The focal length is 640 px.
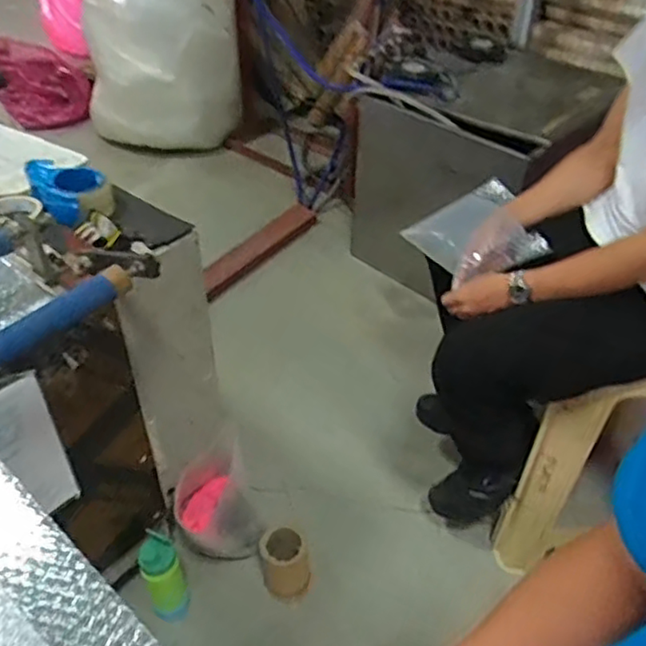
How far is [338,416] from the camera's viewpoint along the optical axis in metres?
1.734

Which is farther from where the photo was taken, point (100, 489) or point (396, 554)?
point (396, 554)

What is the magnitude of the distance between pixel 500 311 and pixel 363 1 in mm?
1902

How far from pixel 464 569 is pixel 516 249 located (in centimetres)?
72.5

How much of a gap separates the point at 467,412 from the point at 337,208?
1405 millimetres

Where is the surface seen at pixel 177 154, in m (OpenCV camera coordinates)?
(-0.608, -0.701, 2.663)

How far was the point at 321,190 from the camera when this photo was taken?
2.559m

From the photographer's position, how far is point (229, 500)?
4.262ft

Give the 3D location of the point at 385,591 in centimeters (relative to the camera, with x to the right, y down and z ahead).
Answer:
(13.7, 58.5, 139.5)

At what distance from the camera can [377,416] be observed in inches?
68.31

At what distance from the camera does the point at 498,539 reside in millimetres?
1415

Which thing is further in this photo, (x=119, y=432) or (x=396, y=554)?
(x=396, y=554)

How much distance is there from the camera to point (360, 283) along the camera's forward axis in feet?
6.748

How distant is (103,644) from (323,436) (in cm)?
124.0

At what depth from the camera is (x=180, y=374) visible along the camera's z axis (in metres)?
1.136

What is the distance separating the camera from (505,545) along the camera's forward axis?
1397 mm

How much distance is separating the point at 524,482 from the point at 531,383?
0.908 ft

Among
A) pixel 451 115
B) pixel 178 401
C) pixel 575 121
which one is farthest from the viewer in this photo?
pixel 451 115

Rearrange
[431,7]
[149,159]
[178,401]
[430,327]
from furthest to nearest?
[149,159], [431,7], [430,327], [178,401]

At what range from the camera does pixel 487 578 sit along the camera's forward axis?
141.2 cm

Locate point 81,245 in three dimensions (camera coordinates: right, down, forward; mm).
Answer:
(-348, -111, 921)

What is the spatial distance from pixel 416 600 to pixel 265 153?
186.3 cm

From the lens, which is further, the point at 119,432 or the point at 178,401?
the point at 178,401
